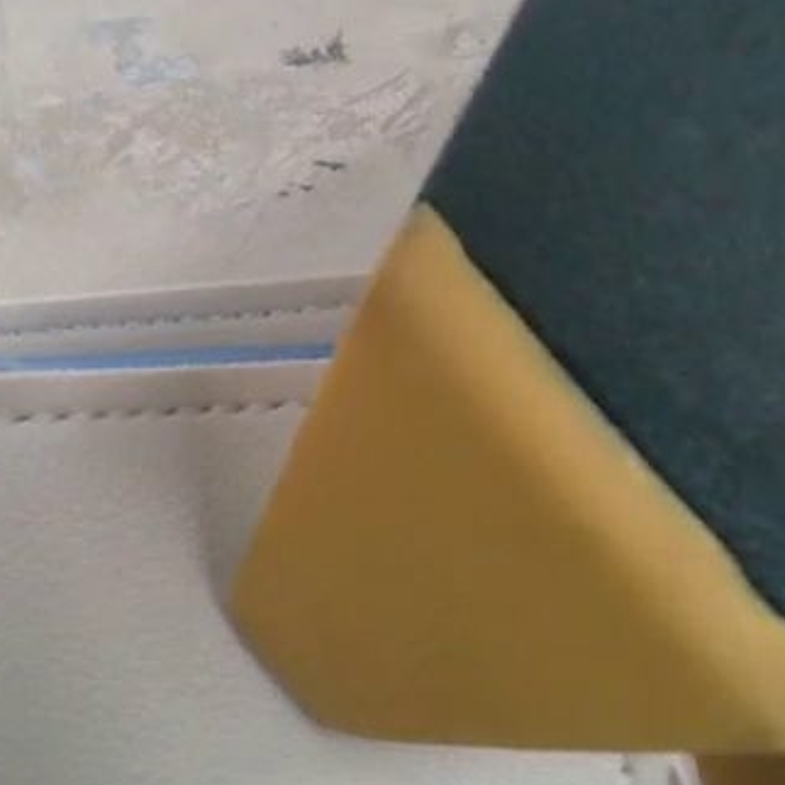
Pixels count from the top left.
Say how far the tool tip is from the card holder @ (32, 637). (in cm) Reply in plain English.
=> 3.4cm.
